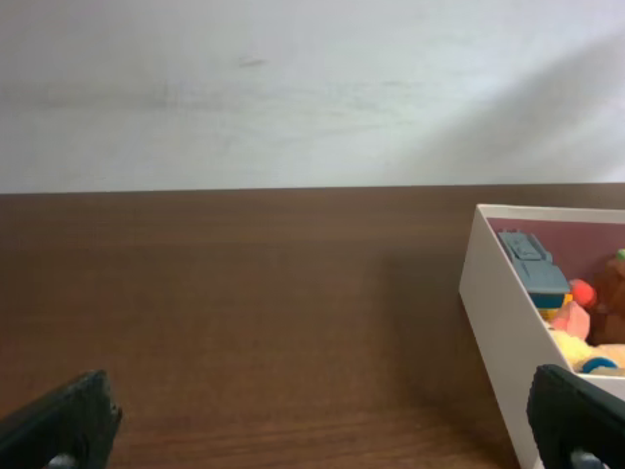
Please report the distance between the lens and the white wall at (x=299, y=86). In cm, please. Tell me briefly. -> Depth: 56.5 centimeters.
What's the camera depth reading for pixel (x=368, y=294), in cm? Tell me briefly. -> 41.2 centimeters or so.
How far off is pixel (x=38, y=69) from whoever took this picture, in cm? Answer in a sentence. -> I'd say 53.9 centimeters.
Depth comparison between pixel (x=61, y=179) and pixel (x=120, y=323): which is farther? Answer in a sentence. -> Pixel (x=61, y=179) is further.
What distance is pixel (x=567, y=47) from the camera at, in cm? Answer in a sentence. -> It's roughly 55.8 centimeters from the lens.
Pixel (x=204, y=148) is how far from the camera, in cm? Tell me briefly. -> 59.7 centimeters or so.
